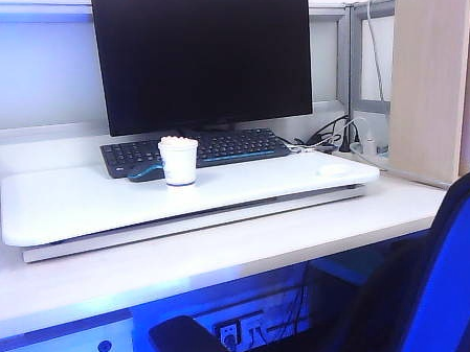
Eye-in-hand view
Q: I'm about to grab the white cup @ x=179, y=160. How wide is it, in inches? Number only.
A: 3
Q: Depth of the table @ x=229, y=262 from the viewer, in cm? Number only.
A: 75
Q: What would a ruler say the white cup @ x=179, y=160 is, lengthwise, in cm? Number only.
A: 10
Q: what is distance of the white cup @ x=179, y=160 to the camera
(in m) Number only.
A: 0.94
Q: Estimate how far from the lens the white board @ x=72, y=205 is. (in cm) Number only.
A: 88
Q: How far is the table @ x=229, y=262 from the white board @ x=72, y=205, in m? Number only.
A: 0.34
